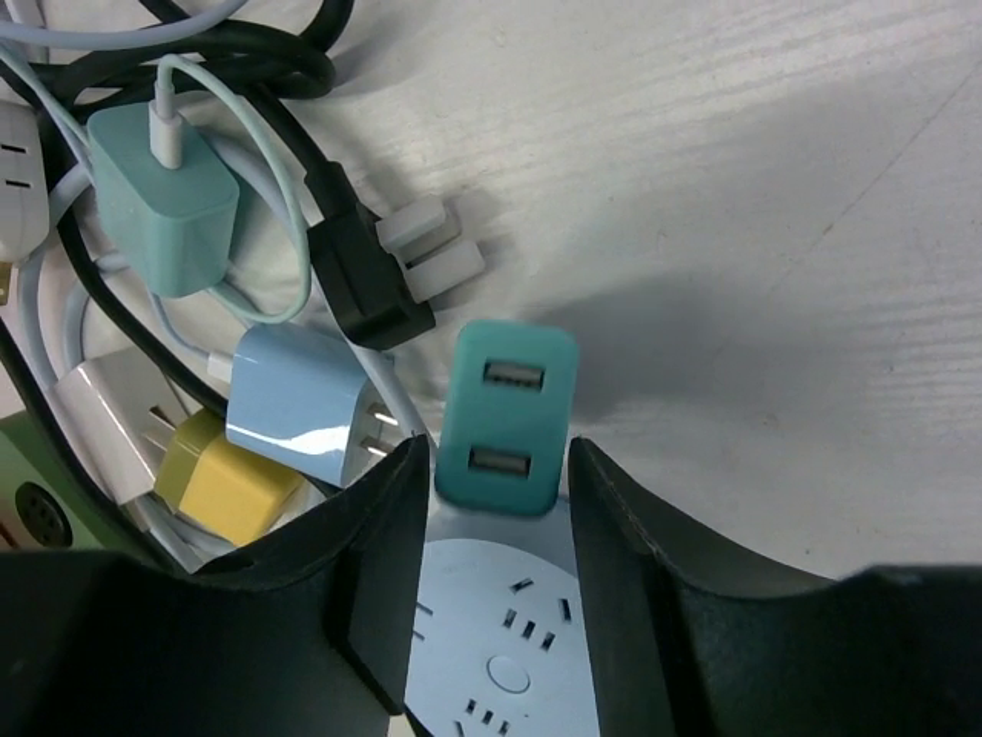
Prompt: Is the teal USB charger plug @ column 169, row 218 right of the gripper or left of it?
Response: left

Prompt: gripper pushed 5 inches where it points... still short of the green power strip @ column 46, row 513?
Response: no

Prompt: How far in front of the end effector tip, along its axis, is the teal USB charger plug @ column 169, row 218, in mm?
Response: 66 millimetres

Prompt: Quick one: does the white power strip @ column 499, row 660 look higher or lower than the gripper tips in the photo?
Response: lower

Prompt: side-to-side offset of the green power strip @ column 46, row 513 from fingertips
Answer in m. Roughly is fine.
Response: 0.21 metres to the left

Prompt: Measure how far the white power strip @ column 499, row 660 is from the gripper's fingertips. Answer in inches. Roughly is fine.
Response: 4 inches

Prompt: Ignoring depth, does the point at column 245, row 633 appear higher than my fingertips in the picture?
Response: no

